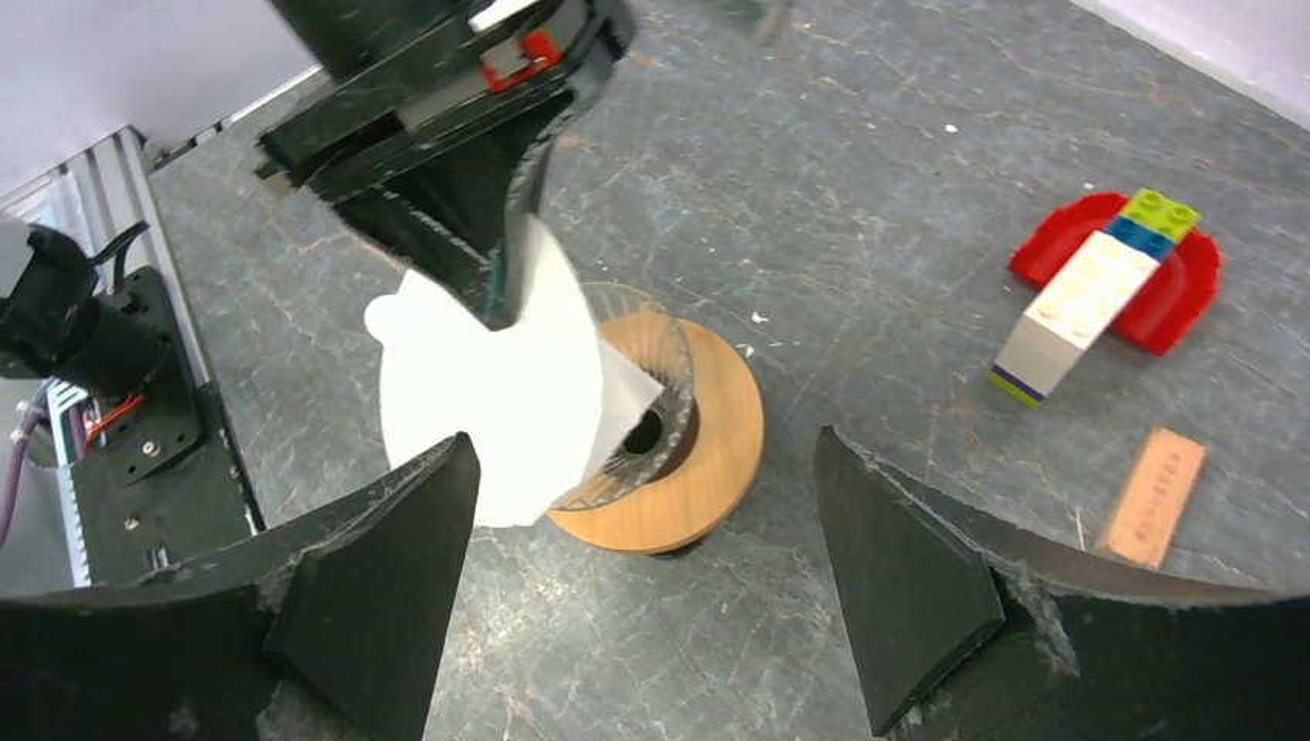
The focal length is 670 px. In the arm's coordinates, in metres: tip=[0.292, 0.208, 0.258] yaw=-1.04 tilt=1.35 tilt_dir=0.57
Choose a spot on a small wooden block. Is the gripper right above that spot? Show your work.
Small wooden block: pixel (1153, 500)
Spot straight below the gripper: (729, 600)
Gap right in the image ≈ 0.219 m
Gap up in the image ≈ 0.039 m
Image right, in the arm's axes = (cos(yaw), sin(yaw)) = (cos(-1.04), sin(-1.04)) = (0.506, -0.862)
Image up, in the arm's axes = (-sin(yaw), cos(yaw)) = (0.862, 0.506)
Move = gap right * image right + gap up * image up = 0.219 * (0.506, -0.862) + 0.039 * (0.862, 0.506) = (0.144, -0.169) m
New position = tip + move = (0.292, 0.208) + (0.144, -0.169) = (0.436, 0.039) m
Length of the move = sqrt(0.144^2 + (-0.169)^2) = 0.222 m
Lined up (within 0.02 m)? 0.222 >= 0.02, so no
